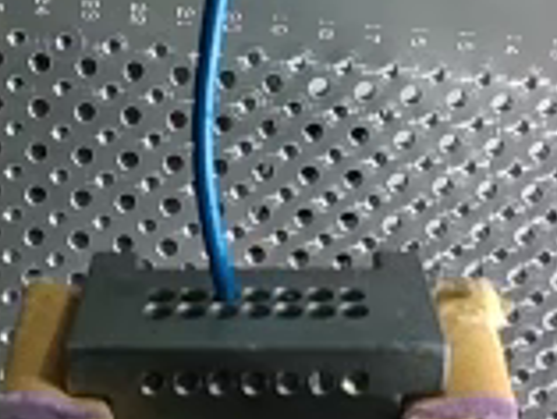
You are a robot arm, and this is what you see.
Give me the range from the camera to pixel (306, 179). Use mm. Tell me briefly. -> Relative to the camera, pixel (306, 179) sits at a depth of 476mm.
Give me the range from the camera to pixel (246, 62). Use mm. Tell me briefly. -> Relative to the camera, pixel (246, 62) sits at a depth of 454mm.
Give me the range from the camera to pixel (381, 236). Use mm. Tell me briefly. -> Relative to the camera, pixel (381, 236) sits at a depth of 483mm.
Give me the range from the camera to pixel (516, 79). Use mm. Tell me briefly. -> Relative to the camera, pixel (516, 79) sits at a depth of 460mm.
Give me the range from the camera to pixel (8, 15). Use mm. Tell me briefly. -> Relative to the camera, pixel (8, 15) sits at a depth of 441mm.
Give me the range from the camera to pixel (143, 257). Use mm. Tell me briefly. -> Relative to the camera, pixel (143, 257) sits at a depth of 483mm.
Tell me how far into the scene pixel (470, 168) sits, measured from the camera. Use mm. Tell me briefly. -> From where the picture was taken, pixel (470, 168) is about 476mm away.
